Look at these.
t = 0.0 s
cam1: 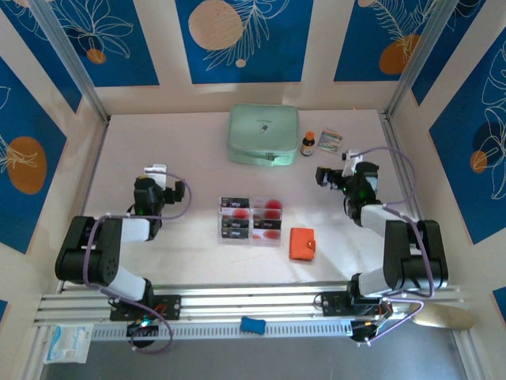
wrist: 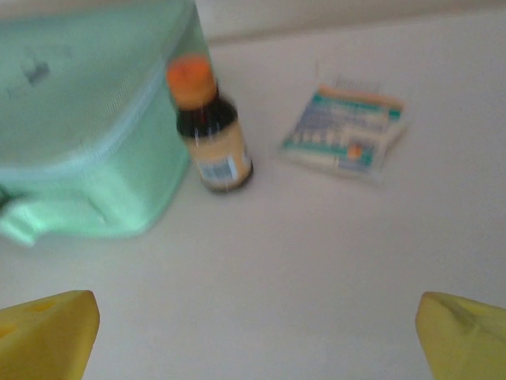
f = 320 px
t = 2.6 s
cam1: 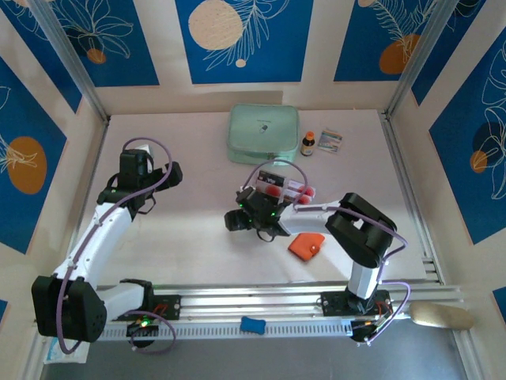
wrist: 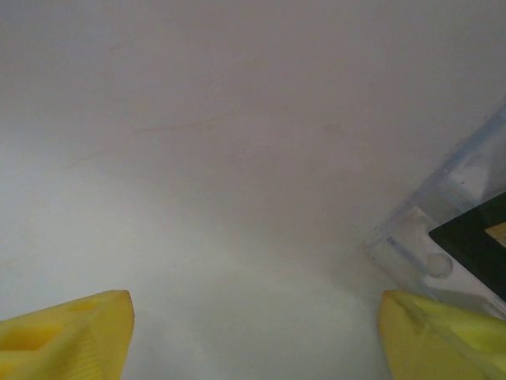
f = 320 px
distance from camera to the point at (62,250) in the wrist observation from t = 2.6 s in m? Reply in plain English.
The point at (62,250) in the wrist observation from t = 2.6 s is at a depth of 0.140 m.

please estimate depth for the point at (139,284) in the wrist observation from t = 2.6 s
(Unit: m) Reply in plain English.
The estimated depth of the point at (139,284) in the wrist observation from t = 2.6 s from the camera is 0.126 m.

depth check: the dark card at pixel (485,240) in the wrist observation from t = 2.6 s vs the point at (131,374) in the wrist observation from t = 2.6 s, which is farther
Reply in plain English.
Between the dark card at pixel (485,240) in the wrist observation from t = 2.6 s and the point at (131,374) in the wrist observation from t = 2.6 s, the one lying at greater depth is the point at (131,374) in the wrist observation from t = 2.6 s.

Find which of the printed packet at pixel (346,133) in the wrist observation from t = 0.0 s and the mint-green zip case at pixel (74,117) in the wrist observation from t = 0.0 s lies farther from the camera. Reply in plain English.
Comparing the printed packet at pixel (346,133) in the wrist observation from t = 0.0 s with the mint-green zip case at pixel (74,117) in the wrist observation from t = 0.0 s, the object at greater depth is the printed packet.

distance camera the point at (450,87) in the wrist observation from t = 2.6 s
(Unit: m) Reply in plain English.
Measured from the camera, the point at (450,87) in the wrist observation from t = 2.6 s is 0.099 m away.

